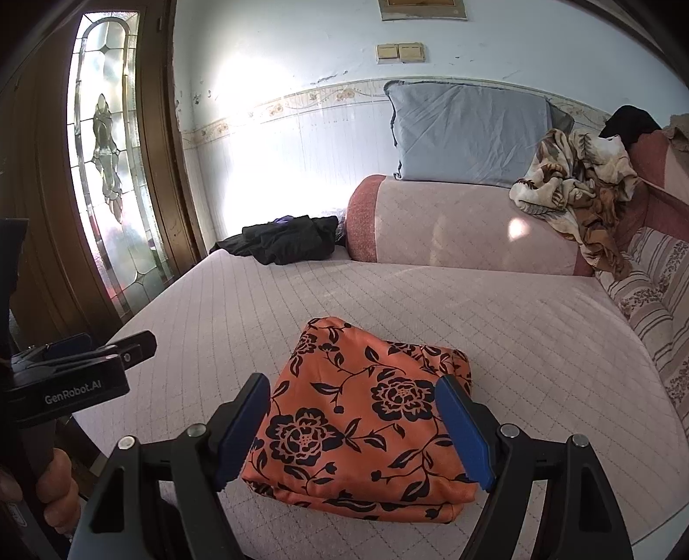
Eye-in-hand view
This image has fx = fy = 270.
1. what depth is the spot at pixel (314, 256) at
(Unit: cm) Leave out the unit.
75.2
2. Checking: how far is the pale quilted sofa seat near (496, 327) from the spot at pixel (228, 183)? (Unit: cm) Leave out the unit.
112.0
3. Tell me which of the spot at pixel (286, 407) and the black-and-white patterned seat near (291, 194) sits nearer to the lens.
not in this picture
